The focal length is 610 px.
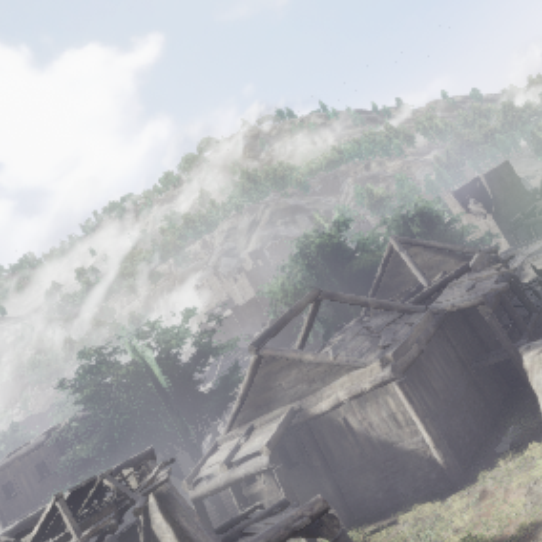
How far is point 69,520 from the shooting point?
650 inches

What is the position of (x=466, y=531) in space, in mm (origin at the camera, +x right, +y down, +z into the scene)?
(5343, 6789, 17220)

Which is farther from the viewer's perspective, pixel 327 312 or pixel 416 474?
pixel 327 312

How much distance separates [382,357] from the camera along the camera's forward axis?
74.4 feet

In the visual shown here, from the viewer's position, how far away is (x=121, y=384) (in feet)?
123

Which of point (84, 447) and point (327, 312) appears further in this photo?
point (327, 312)

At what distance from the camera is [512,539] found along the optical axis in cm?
1632

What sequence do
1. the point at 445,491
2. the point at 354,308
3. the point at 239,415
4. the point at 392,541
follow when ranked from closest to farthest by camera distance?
1. the point at 392,541
2. the point at 445,491
3. the point at 239,415
4. the point at 354,308

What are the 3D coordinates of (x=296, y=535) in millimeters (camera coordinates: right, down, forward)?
(854, 6623, 17447)

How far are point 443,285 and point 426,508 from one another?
36.8 feet

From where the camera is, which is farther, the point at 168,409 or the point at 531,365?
the point at 168,409

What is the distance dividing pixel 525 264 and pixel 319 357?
2374 cm

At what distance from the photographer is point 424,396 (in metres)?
23.0

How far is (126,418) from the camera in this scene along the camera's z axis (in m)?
37.4

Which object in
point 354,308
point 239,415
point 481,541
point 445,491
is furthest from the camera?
point 354,308

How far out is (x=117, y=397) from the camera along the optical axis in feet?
123

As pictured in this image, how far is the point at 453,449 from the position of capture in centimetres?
2255

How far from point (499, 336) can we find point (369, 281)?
21.4m

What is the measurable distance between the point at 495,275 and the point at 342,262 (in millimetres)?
20218

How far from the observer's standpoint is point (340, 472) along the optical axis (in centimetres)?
2451

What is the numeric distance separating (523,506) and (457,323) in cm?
1059

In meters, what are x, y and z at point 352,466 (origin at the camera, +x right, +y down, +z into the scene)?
(3.20, 7.00, 24.13)

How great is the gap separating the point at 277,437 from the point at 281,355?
2843 mm
